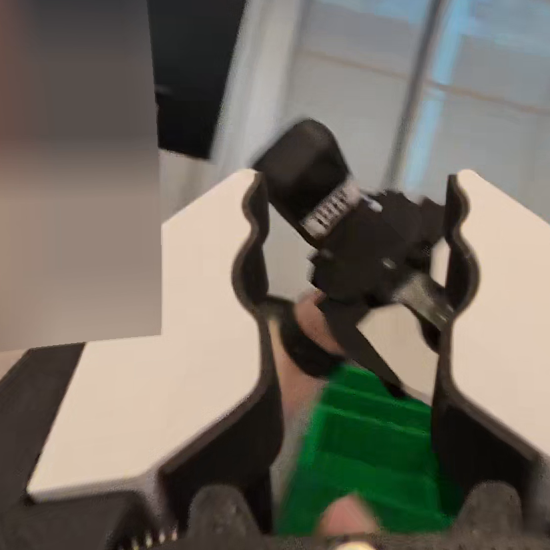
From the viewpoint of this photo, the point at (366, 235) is 30.5 centimetres away.
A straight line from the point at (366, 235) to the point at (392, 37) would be 289.5 centimetres long.
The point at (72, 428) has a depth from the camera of 7.6 centimetres.
